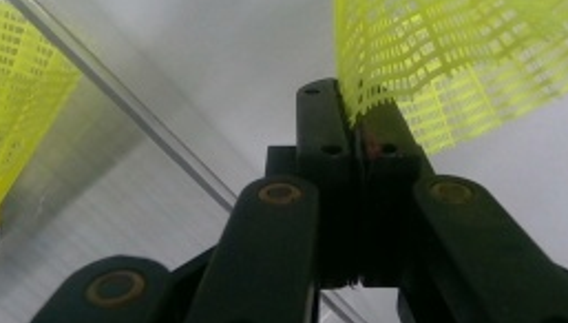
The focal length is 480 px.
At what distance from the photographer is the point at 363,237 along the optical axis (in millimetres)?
88

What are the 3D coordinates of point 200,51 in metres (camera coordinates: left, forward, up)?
(0.027, 0.158, 0.036)

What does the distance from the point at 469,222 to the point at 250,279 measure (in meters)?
0.04

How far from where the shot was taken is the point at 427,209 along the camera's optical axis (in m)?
0.08

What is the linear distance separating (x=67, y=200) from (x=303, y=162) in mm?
107

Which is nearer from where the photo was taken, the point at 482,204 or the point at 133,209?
the point at 482,204

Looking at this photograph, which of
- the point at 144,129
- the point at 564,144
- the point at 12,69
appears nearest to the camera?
the point at 12,69

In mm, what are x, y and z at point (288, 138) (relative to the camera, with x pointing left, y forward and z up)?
(-2, 168, 8)

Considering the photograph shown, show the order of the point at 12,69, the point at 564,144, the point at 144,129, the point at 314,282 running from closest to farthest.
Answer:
1. the point at 314,282
2. the point at 12,69
3. the point at 144,129
4. the point at 564,144

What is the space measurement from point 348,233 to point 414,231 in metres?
0.01

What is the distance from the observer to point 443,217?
7.3 cm

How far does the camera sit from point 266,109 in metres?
0.17

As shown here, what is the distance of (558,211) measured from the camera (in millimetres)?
187

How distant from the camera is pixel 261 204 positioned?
0.08 m

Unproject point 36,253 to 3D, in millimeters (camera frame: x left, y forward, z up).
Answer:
(82, 165, -30)

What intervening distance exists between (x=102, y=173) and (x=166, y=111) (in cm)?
2.9

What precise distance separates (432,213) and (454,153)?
0.11m

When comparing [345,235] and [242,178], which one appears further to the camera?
[242,178]

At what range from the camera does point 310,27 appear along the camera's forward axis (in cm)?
16.1

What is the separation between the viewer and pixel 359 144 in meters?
0.09

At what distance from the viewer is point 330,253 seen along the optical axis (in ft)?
0.29

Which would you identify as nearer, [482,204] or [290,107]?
[482,204]

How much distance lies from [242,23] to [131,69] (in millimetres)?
39
